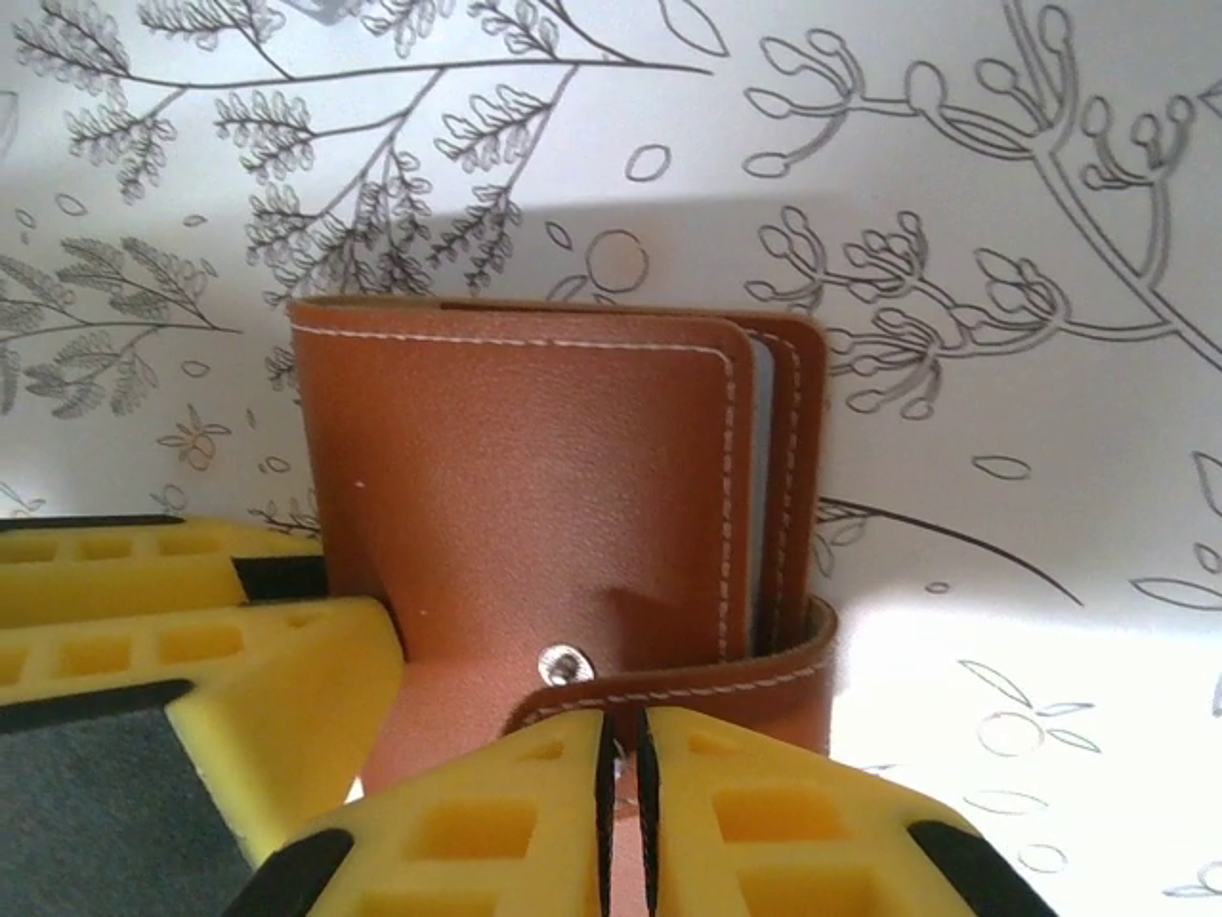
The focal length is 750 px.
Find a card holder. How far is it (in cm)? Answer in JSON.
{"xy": [569, 491], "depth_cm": 10.0}
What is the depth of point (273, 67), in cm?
11.4
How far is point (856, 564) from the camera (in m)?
0.109
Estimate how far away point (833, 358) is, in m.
0.101
